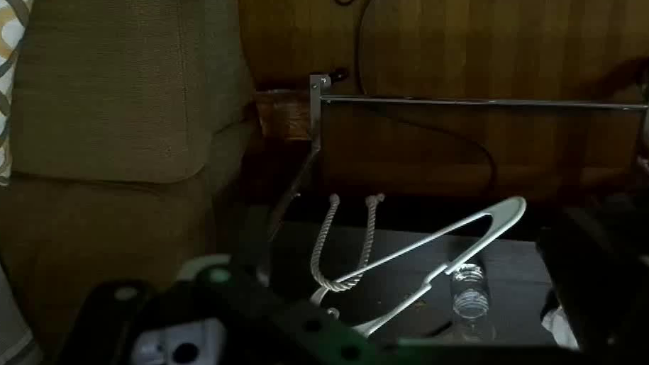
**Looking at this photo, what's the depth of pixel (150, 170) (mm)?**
963 mm.

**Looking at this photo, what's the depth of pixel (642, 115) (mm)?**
1178 mm.

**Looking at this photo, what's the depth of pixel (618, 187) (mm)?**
1331 mm.

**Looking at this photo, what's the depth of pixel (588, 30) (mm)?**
1203 mm.

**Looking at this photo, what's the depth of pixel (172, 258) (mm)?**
1037 mm.

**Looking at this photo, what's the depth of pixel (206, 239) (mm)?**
1103 mm.

